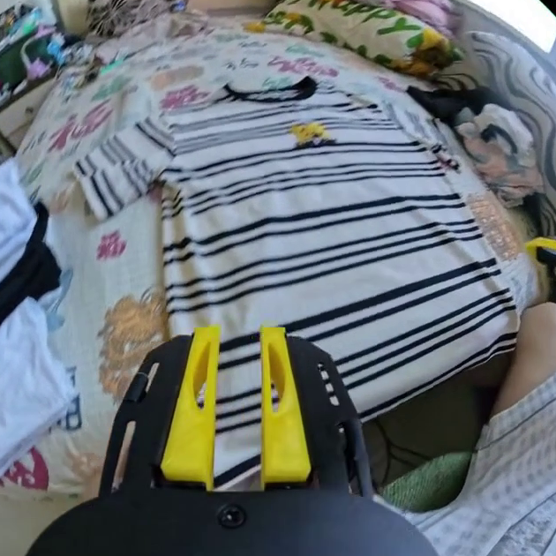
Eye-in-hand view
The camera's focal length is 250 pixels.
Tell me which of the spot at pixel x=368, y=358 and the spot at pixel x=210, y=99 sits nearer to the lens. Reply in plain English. Of the spot at pixel x=210, y=99 and the spot at pixel x=368, y=358, the one nearer the lens is the spot at pixel x=368, y=358.
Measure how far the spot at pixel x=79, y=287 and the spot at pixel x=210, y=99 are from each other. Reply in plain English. The vector from the spot at pixel x=79, y=287 to the spot at pixel x=210, y=99 has a length of 53.0 centimeters.
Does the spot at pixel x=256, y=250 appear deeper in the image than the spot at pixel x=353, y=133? no
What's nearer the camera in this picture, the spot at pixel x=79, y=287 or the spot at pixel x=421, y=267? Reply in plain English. Of the spot at pixel x=79, y=287 and the spot at pixel x=421, y=267, the lower depth value goes to the spot at pixel x=79, y=287.
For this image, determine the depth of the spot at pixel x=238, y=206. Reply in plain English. The spot at pixel x=238, y=206 has a depth from the camera of 38.8 centimeters.
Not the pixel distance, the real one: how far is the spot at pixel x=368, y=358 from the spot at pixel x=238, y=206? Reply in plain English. Taking depth into account, the spot at pixel x=368, y=358 and the spot at pixel x=238, y=206 are 29.5 centimeters apart.
